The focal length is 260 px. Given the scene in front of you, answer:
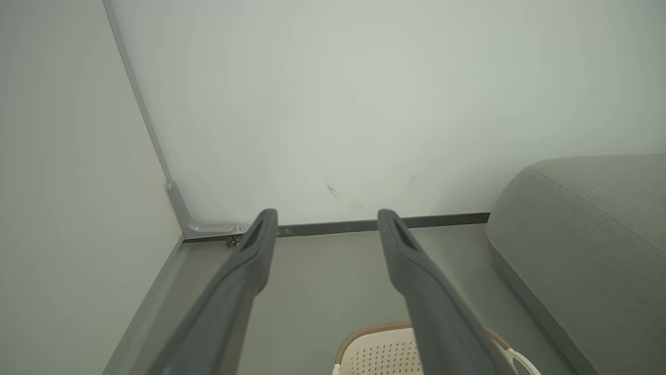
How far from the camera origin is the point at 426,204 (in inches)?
35.84

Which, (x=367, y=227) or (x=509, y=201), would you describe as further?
(x=367, y=227)

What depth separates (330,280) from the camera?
0.75 meters

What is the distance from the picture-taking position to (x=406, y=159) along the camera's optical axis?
0.81 metres

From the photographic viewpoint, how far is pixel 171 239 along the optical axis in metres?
0.76

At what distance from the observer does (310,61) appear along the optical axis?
0.66 metres

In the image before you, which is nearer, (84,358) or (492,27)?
(84,358)

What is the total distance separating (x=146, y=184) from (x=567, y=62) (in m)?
1.22

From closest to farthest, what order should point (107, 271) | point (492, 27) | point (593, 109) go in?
point (107, 271), point (492, 27), point (593, 109)

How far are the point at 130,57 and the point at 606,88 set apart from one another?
4.459 ft

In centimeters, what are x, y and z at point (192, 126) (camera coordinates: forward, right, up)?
(72.0, -40.9, 21.3)

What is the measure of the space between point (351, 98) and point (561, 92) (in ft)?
2.07

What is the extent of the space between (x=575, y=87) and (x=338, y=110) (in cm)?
71.3

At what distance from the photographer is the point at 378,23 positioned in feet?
2.03

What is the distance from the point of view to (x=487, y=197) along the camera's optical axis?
0.91 m

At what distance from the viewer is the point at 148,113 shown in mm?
692

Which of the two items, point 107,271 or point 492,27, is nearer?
point 107,271

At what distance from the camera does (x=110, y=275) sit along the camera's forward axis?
514mm

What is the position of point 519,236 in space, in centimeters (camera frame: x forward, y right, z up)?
(59.9, 45.0, -8.8)

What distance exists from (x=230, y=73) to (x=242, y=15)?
0.458ft

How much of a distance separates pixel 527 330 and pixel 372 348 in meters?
0.43

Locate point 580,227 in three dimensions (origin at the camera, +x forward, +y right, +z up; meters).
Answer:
(0.457, 0.469, -0.052)

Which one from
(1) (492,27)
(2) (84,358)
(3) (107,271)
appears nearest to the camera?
(2) (84,358)
